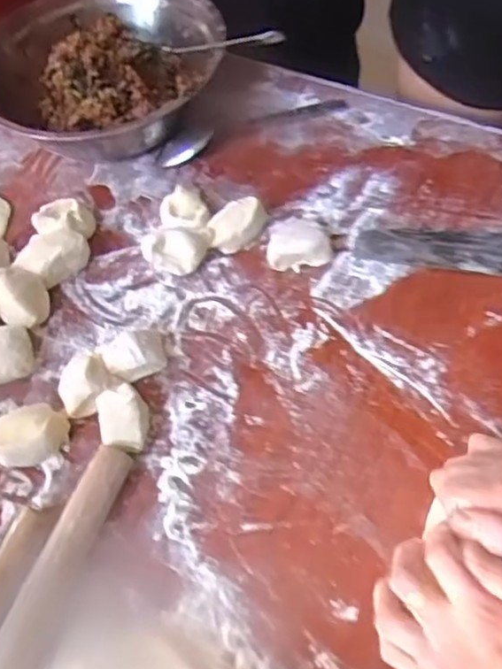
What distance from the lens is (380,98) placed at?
64.9cm

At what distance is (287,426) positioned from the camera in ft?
1.552

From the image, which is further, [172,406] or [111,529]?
[172,406]

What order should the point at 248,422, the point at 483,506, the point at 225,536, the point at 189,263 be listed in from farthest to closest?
the point at 189,263 → the point at 248,422 → the point at 225,536 → the point at 483,506

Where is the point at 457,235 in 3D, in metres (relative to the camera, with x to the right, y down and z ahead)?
(0.178, -0.085, 0.547)

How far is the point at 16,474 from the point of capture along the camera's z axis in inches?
18.47

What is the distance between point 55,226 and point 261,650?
0.382 m

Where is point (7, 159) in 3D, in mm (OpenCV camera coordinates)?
(-246, -177, 654)

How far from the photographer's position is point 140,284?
21.69 inches

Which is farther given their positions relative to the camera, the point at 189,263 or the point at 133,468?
the point at 189,263

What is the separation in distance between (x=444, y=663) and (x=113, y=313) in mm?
352

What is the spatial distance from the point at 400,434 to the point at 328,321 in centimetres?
10.9

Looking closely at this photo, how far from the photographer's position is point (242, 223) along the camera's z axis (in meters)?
0.538

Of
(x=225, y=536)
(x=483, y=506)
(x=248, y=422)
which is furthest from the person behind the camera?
(x=248, y=422)

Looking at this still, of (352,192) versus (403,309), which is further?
(352,192)

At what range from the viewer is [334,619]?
405 millimetres

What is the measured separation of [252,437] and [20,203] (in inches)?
13.31

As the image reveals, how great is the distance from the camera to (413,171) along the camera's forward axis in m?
0.596

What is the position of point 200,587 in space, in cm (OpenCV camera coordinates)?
(-3.3, 16.6, 41.9)

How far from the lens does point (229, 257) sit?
555mm

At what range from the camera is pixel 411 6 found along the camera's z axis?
0.613 metres

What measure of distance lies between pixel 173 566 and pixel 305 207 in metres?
0.329

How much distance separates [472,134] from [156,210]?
0.315 metres
